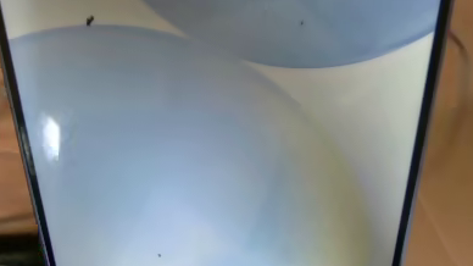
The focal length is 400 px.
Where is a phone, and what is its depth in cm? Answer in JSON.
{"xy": [223, 72], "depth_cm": 6.6}
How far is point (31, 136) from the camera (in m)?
0.07
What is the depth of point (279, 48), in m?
0.06
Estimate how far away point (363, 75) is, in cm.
6.6
